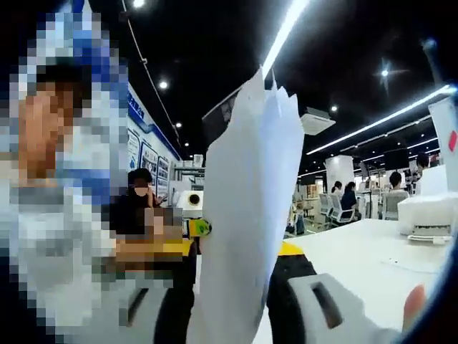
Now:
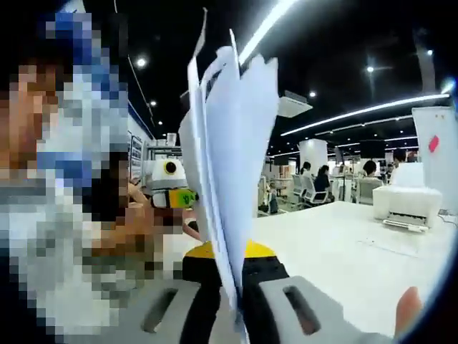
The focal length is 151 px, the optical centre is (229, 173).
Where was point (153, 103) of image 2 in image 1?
[178, 125]
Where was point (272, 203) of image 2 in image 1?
[298, 224]
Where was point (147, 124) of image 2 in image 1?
[174, 145]
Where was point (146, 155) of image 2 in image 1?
[173, 175]
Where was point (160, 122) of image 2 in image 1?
[187, 144]
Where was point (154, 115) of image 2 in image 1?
[180, 137]
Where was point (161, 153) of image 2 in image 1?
[188, 174]
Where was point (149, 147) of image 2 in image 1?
[176, 167]
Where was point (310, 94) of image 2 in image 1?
[332, 109]
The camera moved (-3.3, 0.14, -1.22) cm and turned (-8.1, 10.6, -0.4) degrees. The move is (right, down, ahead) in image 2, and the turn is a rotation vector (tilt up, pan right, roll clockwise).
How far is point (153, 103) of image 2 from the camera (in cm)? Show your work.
Match in image 1: (178, 125)
Lens distortion: too large to triangulate
Depth by eye ≈ 322.1 cm
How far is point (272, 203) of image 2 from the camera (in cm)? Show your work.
Match in image 1: (298, 224)
Lens distortion: too large to triangulate
Depth by eye ≈ 330.0 cm
